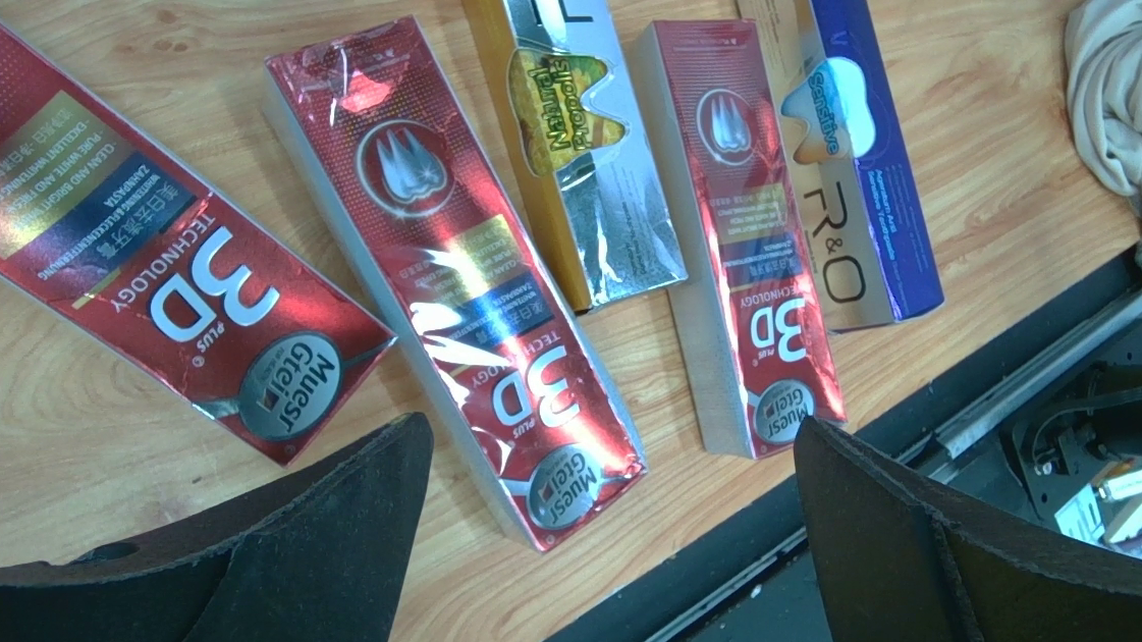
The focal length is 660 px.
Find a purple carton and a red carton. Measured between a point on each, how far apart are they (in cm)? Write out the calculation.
Purple carton: pixel (844, 142), depth ≈ 31.9 cm
Red carton: pixel (749, 320), depth ≈ 29.2 cm
Difference in the image plane ≈ 10.2 cm
Depth difference = 31.9 − 29.2 = 2.7 cm
Total distance = √(difference in the image plane² + depth difference²) = √(10.2² + 2.7²) = 10.6 cm
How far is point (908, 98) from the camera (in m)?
0.41
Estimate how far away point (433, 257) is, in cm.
23.5
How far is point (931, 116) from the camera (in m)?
0.41
